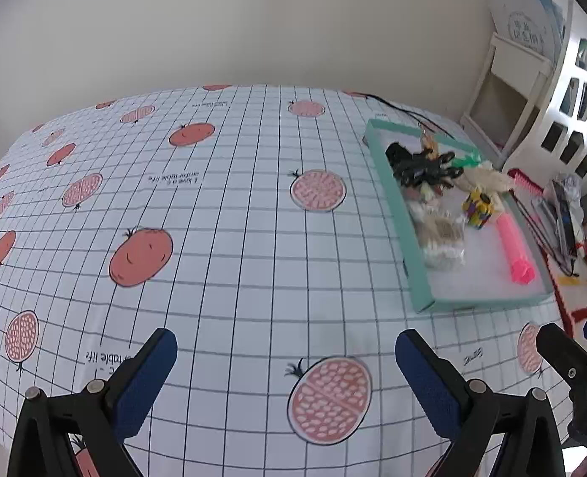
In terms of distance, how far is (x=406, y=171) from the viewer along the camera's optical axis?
26.2cm

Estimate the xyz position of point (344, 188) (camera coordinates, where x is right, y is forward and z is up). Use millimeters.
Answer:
(60, 297, 58)

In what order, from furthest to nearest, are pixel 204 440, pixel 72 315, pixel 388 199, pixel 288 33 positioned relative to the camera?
pixel 288 33 > pixel 388 199 > pixel 72 315 > pixel 204 440

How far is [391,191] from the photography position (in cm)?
28.0

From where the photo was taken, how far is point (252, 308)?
20.3 centimetres

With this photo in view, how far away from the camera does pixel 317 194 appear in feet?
0.942

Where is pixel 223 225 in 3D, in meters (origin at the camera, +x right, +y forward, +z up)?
(-0.068, 0.251, 0.013)

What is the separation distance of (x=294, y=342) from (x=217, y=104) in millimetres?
411

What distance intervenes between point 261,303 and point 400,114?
0.465m

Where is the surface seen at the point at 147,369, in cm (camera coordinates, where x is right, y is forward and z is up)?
(-5.1, 7.2, -4.5)

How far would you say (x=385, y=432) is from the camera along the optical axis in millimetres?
149

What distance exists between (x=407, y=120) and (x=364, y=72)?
6.59 inches

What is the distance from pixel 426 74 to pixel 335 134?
1.194 feet

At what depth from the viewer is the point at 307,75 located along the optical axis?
0.524 meters

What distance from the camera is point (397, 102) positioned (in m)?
0.497

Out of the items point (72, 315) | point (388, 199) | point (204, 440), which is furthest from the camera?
point (388, 199)

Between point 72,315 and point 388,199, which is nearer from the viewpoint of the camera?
point 72,315

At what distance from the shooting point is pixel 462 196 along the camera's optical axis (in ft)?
1.025

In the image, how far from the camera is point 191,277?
0.701 ft

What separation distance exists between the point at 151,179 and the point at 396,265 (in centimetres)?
29.7

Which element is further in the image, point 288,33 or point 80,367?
point 288,33

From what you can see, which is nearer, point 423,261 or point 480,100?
point 423,261

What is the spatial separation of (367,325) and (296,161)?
21.3 cm
